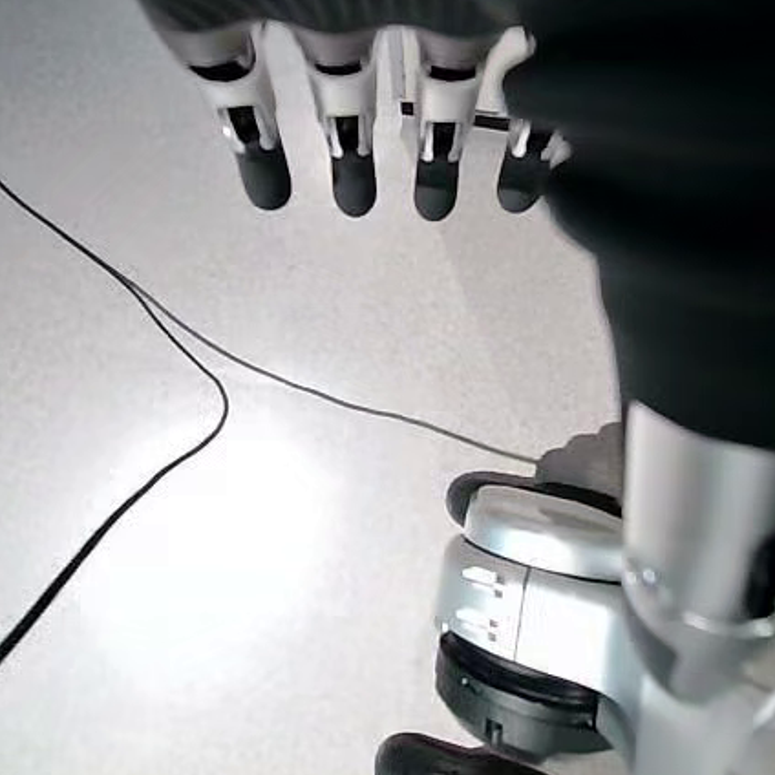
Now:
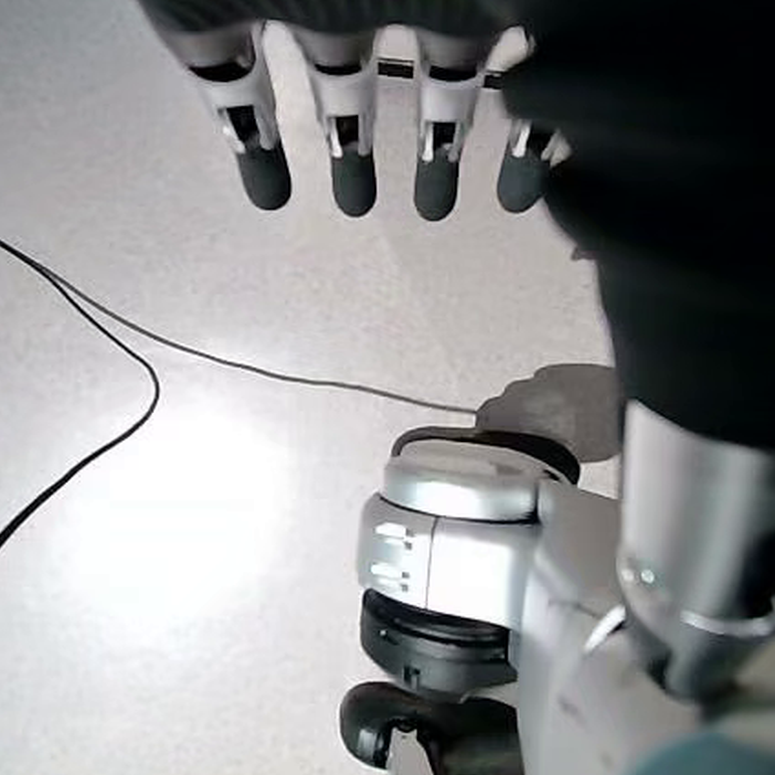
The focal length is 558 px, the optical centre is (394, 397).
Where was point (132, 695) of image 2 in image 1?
[169, 712]
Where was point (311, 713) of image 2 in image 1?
[345, 757]
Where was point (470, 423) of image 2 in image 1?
[530, 472]
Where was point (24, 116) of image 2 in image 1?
[130, 144]
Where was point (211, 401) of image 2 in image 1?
[274, 424]
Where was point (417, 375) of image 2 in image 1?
[479, 416]
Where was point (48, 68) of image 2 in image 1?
[156, 103]
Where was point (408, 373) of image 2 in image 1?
[470, 414]
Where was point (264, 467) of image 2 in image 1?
[319, 494]
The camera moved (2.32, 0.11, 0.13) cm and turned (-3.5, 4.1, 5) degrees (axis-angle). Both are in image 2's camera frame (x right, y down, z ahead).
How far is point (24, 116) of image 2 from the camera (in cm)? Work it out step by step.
In image 1: (130, 144)
Lens distortion: too large to triangulate
Depth by eye ≈ 66.6 cm
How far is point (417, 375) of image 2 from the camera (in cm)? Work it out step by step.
In image 1: (479, 416)
Lens distortion: small
With the camera's turn undone = (479, 416) rotated by (3.5, -4.1, -5) degrees = (438, 376)
Shift in x = 438 − 417 = 21 px
Pixels from centre = 438 − 394 = 44 px
Depth = (focal length × move right − pixels from centre × move ahead) / shift = (558 × 2.32 − 44 × 0.13) / 21 = (1294.56 − 5.72) / 21 = 1288.84 / 21 = 61.4 cm
